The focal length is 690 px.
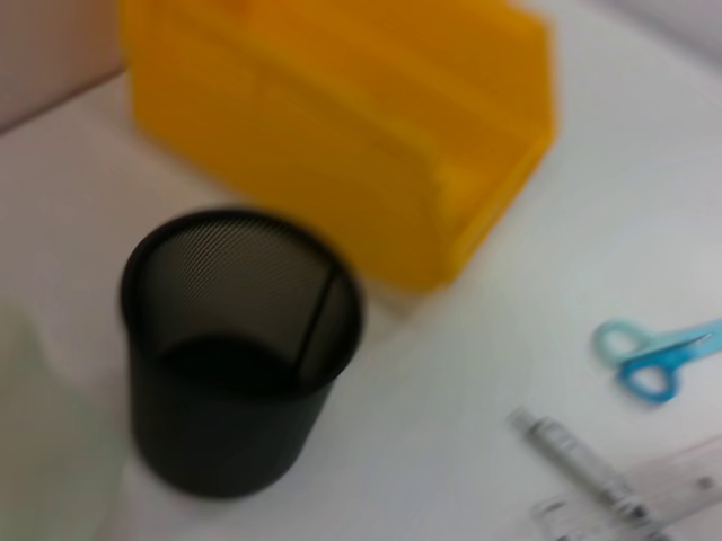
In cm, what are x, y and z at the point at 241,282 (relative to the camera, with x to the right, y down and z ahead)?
(-4.8, 0.4, 29.3)

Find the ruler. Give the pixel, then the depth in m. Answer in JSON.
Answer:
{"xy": [643, 496], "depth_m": 0.347}

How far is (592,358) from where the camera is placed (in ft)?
1.29

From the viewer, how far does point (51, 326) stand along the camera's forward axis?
1.062 feet

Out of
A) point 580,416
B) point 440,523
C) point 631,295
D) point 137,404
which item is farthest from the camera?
point 631,295

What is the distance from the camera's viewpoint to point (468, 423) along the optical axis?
1.145ft

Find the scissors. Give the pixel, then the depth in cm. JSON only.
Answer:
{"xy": [654, 355], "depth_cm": 39.9}

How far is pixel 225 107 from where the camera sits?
34.8 centimetres

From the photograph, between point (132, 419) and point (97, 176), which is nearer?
point (132, 419)

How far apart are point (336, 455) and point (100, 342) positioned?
0.403 ft

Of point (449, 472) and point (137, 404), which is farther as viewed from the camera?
point (449, 472)

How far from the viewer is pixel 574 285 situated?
0.43 meters

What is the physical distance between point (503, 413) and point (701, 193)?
0.27m

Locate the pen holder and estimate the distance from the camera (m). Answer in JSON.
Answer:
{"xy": [237, 351], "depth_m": 0.328}

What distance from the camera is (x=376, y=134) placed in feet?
0.98

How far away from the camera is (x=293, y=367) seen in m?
0.32

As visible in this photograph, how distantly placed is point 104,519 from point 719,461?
0.31 m

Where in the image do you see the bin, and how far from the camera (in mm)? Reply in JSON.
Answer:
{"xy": [339, 125], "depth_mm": 311}

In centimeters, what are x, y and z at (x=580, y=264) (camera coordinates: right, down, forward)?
(14.4, -0.6, 43.9)

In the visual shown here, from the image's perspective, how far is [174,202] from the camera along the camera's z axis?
38.2cm

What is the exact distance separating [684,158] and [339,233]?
0.32 m
